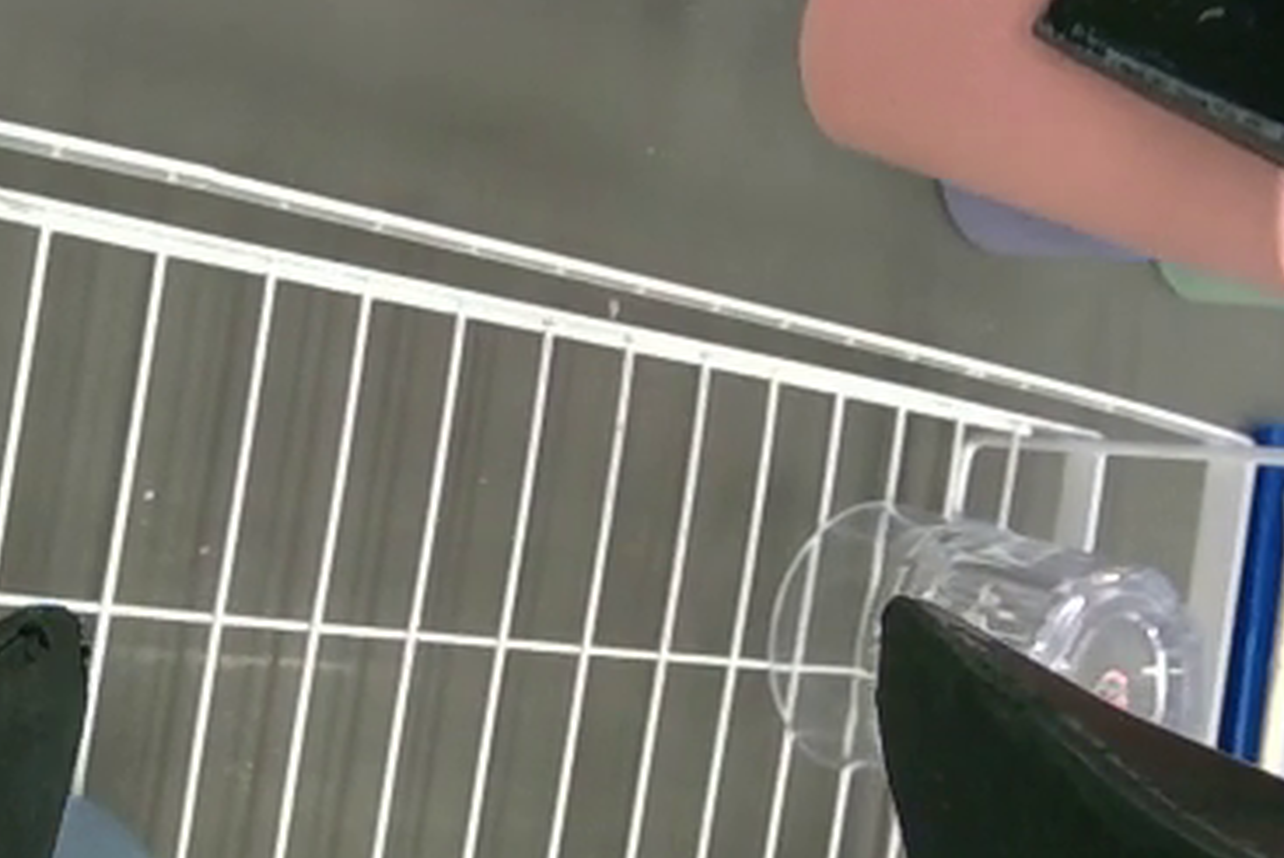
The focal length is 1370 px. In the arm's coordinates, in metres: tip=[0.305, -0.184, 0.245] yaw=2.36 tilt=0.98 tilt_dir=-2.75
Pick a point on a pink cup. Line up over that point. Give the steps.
Pink cup: pixel (925, 64)
Going straight down, the gripper lands at: (35, 537)
Offset right in the picture: about 0.170 m
Offset up in the picture: about 0.110 m
Picture right, in the arm's axes = (cos(yaw), sin(yaw)) = (cos(2.36), sin(2.36)) = (-0.710, 0.704)
Picture up, in the arm's axes = (-sin(yaw), cos(yaw)) = (-0.704, -0.710)
Move = offset right * picture right + offset up * picture up = 0.170 * (-0.710, 0.704) + 0.110 * (-0.704, -0.710) = (-0.198, 0.042) m
Goal = tip + move = (0.305, -0.184) + (-0.198, 0.042) = (0.107, -0.142) m
Distance to move = sqrt((-0.198)^2 + 0.042^2) = 0.202 m
Lined up to begin with (within 0.02 m)? 0.202 >= 0.02, so no
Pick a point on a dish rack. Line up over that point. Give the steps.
Dish rack: pixel (421, 513)
Going straight down, the gripper lands at: (35, 537)
Offset right in the picture: about 0.109 m
Offset up in the picture: about 0.004 m
Picture right, in the arm's axes = (cos(yaw), sin(yaw)) = (cos(2.36), sin(2.36)) = (-0.710, 0.704)
Picture up, in the arm's axes = (-sin(yaw), cos(yaw)) = (-0.704, -0.710)
Move = offset right * picture right + offset up * picture up = 0.109 * (-0.710, 0.704) + 0.004 * (-0.704, -0.710) = (-0.080, 0.074) m
Goal = tip + move = (0.305, -0.184) + (-0.080, 0.074) = (0.225, -0.110) m
Distance to move = sqrt((-0.080)^2 + 0.074^2) = 0.109 m
Lined up to begin with (within 0.02 m)? 0.109 >= 0.02, so no
